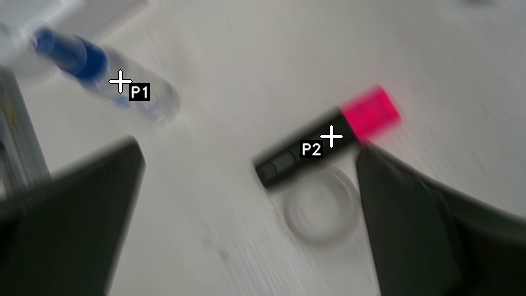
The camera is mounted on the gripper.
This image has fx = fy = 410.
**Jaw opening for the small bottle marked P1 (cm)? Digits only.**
2.9

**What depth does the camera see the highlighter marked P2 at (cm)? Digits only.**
27.4

